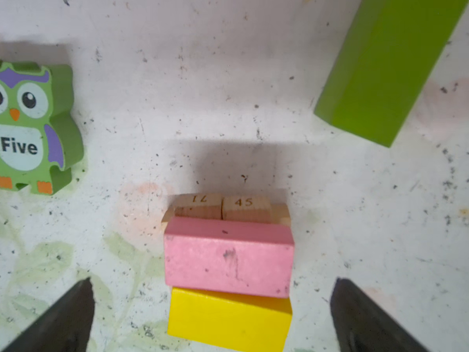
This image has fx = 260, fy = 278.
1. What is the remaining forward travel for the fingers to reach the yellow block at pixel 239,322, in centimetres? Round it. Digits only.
2
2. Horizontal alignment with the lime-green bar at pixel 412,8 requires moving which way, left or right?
right
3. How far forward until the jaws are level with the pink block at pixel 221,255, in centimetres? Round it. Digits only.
3
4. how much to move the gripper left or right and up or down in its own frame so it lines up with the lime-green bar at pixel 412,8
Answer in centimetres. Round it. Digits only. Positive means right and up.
8, 9
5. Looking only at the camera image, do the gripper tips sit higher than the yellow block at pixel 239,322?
Yes
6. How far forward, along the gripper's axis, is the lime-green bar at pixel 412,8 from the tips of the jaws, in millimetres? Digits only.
50
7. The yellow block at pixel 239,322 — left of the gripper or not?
No
